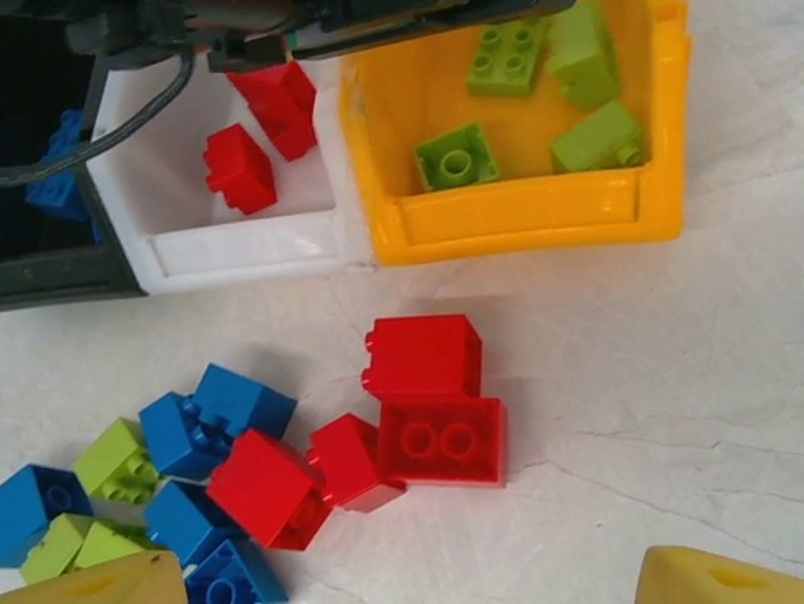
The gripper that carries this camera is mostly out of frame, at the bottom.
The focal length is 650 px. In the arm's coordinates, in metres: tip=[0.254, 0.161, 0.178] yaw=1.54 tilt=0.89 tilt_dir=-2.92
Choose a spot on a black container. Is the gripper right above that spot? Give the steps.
Black container: at (17, 62)
Where the gripper would land: (547, 596)
Error right in the picture ~ -0.274 m
Error up in the picture ~ 0.297 m
Picture right, in the arm's axes = (cos(yaw), sin(yaw)) = (cos(1.54), sin(1.54)) = (0.031, 1.000)
Picture up, in the arm's axes = (-sin(yaw), cos(yaw)) = (-1.000, 0.031)
Move = error right * picture right + error up * picture up = -0.274 * (0.031, 1.000) + 0.297 * (-1.000, 0.031) = (-0.305, -0.265) m
Target = tip + move = (0.254, 0.161) + (-0.305, -0.265) = (-0.051, -0.104) m
Distance to move = sqrt((-0.305)**2 + (-0.265)**2) = 0.404 m
Lined up (within 0.02 m)? 0.404 >= 0.02, so no
